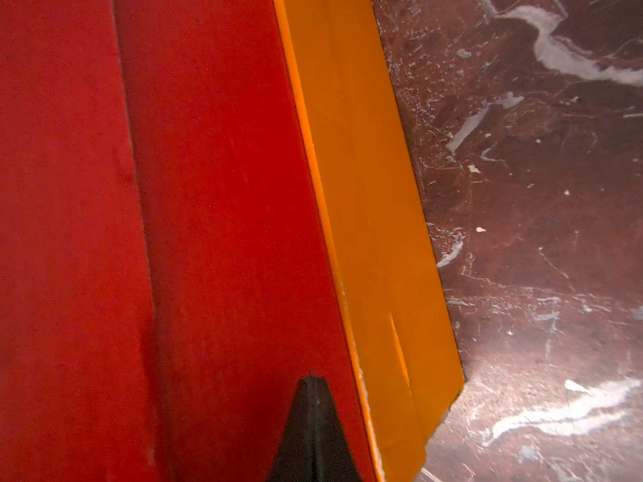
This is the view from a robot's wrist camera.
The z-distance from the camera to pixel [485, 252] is 197 mm.
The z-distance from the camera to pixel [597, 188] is 157 mm.
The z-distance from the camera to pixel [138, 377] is 71 mm.
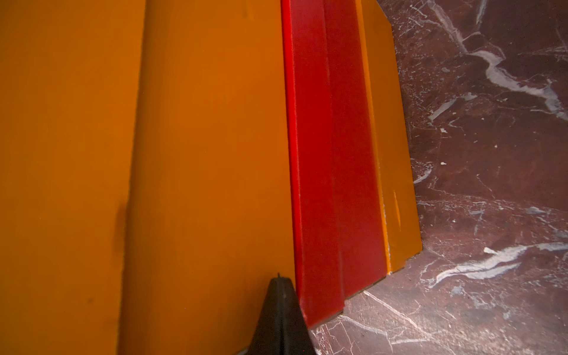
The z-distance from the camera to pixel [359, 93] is 205 mm.
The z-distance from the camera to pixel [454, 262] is 241 mm.
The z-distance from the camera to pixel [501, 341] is 208 mm.
